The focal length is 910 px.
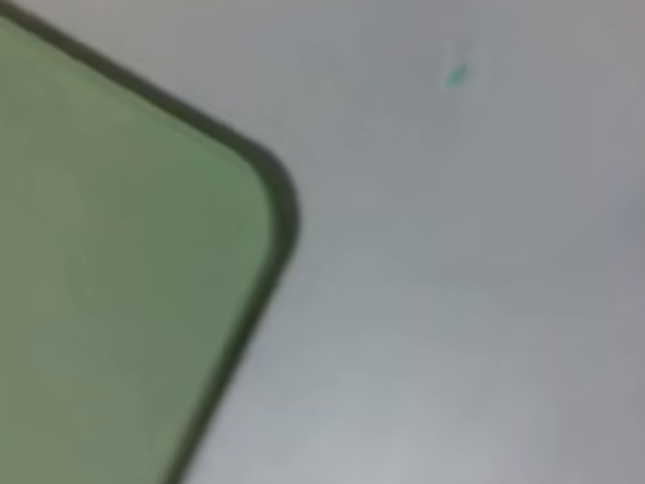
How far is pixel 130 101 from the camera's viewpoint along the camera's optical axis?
1.343 ft

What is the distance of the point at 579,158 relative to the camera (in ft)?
1.085

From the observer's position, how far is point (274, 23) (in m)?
0.386

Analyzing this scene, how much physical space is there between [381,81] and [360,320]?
95 mm

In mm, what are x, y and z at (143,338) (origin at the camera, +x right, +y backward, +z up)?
(-78, -400, -43)

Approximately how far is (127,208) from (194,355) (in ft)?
0.242

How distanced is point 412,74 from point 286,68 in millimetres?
56

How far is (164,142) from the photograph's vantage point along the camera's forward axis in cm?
40.1

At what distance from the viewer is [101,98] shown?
0.416 metres

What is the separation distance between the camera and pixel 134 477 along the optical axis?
0.399 m

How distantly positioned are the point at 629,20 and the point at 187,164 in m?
0.186

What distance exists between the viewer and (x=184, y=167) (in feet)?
1.299

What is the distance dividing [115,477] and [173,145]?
0.148m

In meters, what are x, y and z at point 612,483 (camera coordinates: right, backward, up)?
(0.101, -0.320, -0.084)

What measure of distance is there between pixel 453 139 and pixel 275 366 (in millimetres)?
117

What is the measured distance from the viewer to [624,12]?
0.328 meters

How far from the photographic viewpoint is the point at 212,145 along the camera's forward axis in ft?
1.281

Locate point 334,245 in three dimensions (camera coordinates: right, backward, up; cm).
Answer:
(0.5, -36.9, -0.2)
